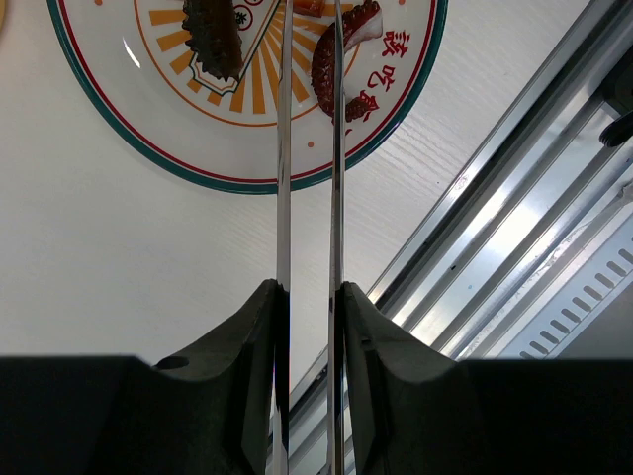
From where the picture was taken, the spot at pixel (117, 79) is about 206 mm away.
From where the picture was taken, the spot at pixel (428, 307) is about 274 mm away.
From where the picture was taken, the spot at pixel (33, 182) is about 234 mm away.
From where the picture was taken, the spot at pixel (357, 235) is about 253 mm away.
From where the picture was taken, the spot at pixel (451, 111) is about 229 mm away.
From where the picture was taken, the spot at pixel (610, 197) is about 250 mm away.
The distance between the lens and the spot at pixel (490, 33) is 215 mm.
